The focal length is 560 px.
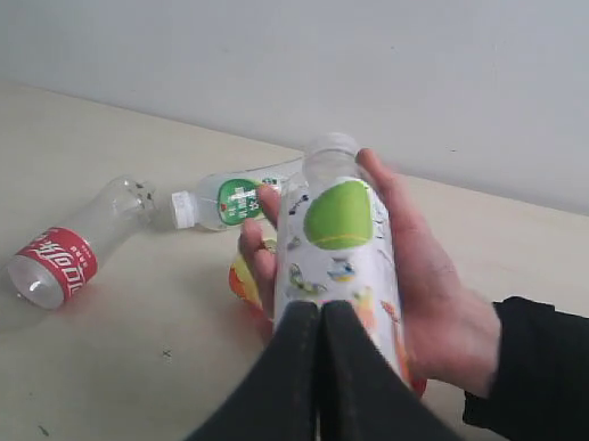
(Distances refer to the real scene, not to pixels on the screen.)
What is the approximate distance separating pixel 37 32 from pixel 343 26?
1.686 feet

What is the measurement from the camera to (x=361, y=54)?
0.673 m

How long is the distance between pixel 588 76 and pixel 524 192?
164 millimetres

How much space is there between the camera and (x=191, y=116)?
851 millimetres

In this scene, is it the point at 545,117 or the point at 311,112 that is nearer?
the point at 545,117

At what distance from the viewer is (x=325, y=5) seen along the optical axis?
0.655 m

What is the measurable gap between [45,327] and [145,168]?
28.1 cm

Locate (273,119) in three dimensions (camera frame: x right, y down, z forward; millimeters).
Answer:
(-29, -143, 787)

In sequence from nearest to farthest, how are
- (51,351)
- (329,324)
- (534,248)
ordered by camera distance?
(329,324), (51,351), (534,248)

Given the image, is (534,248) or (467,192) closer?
(534,248)

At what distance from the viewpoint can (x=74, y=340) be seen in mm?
519

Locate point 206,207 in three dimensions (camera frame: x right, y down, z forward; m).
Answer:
(-0.096, -0.014, 0.622)

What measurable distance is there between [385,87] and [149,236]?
334 millimetres

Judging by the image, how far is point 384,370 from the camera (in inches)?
3.49

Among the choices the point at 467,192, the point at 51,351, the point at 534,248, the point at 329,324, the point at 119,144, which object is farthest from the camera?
the point at 119,144

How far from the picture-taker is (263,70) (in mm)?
746

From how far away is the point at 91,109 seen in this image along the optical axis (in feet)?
2.924

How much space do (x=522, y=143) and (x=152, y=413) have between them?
0.496 metres

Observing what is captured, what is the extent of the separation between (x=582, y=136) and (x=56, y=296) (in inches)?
22.63

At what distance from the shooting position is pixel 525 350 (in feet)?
0.966

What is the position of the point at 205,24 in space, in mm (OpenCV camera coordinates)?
(-119, -262, 742)

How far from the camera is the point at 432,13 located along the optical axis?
0.608 m
